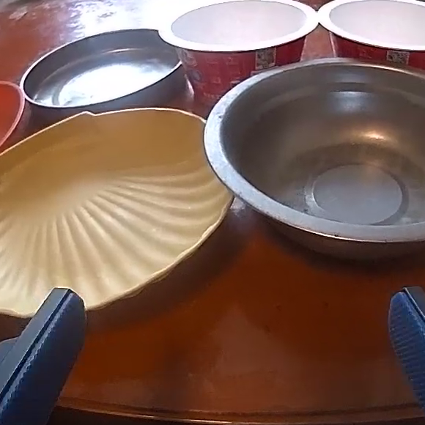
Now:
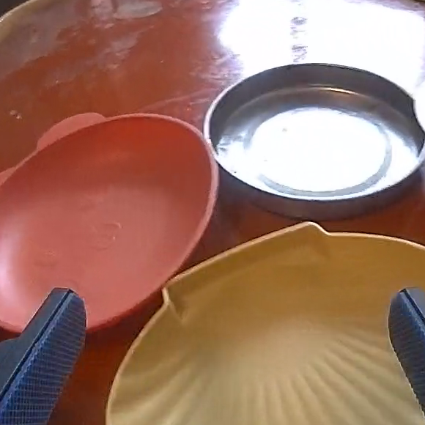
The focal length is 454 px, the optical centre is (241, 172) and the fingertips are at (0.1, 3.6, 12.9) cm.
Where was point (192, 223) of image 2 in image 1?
[5, 134]
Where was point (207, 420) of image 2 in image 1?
[18, 245]
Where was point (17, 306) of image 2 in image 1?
out of view
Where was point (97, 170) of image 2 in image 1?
out of view
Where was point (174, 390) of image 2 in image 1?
out of view
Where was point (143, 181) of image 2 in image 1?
out of view
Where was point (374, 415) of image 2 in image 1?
[135, 221]
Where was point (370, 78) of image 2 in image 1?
[150, 33]
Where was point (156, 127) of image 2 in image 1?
out of view
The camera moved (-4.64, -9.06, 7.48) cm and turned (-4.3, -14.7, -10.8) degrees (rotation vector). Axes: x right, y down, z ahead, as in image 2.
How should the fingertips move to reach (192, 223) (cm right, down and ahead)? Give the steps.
In image 1: (5, 134)
Lens distortion: large, but it mostly cancels out here
With the camera's turn undone = (5, 134) rotated by (4.3, 14.7, 10.8) degrees = (149, 74)
Disparity in y = 74 − 223 = -149 px
Pixels from centre = 74 − 172 = -98 px
Depth = (focal length × move down − pixels from centre × move ahead) / disparity = (454 × (-9.06) − (-98) × 7.48) / (-149) = (-4113.24 − (-733.04)) / (-149) = -3380.2 / (-149) = 22.7 cm
Right of the camera = (x − centre x) × depth / focal length = (192 − 241) × 22.7 / 454 = -2.4 cm
Down from the camera = (y − centre y) × depth / focal length = (223 − 172) × 22.7 / 454 = 2.6 cm
From the fingertips = (right, down, depth) − fingertips = (-2.4, 2.6, 22.7) − (0.1, 3.6, 12.9) = (-2.5, -1.0, 9.8) cm
Is that point where the fingertips would close? no
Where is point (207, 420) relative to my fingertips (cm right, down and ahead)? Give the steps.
In image 1: (18, 245)
Lens distortion: too large to triangulate
Depth by eye ≈ 15.6 cm
Right of the camera ≈ -1.3 cm
Down from the camera ≈ 9.6 cm
From the fingertips = (right, down, depth) − fingertips = (-1.3, 9.6, 15.6) − (0.1, 3.6, 12.9) = (-1.4, 6.0, 2.7) cm
Is that point where the fingertips would close? no
